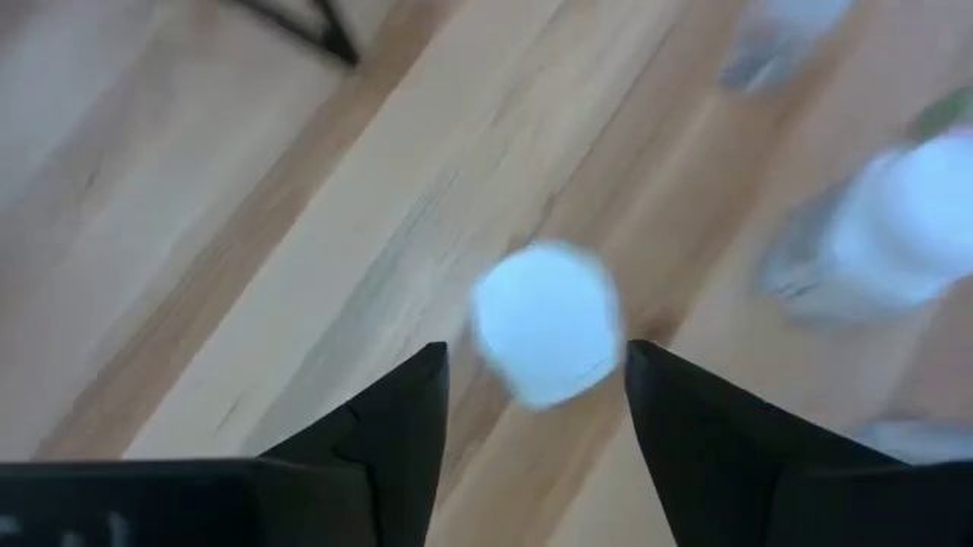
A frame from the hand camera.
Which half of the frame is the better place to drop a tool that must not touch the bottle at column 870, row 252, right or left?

left

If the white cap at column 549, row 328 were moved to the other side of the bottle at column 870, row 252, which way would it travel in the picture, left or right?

right

